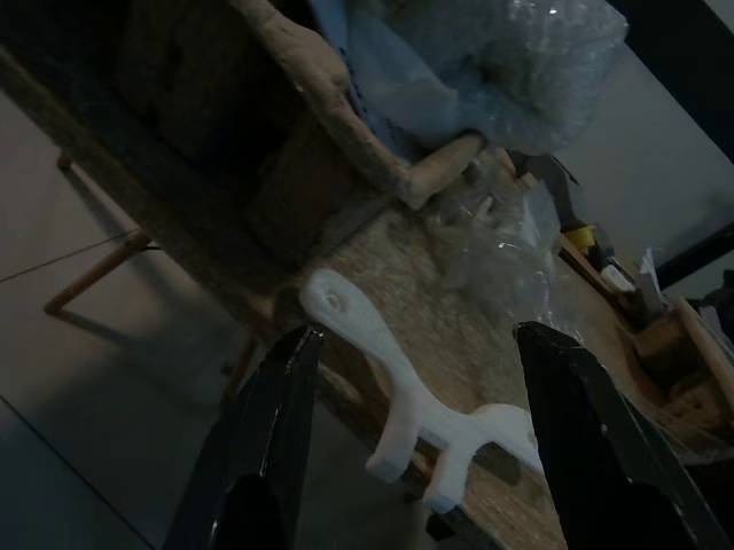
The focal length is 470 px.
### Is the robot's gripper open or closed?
Open

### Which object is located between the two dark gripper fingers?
The white, branching object

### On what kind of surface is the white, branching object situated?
It is situated on a worn, brown wooden surface.

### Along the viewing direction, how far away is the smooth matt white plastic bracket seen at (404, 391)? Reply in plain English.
The photo places the smooth matt white plastic bracket seen at (404, 391) at a depth of 6.0 in.

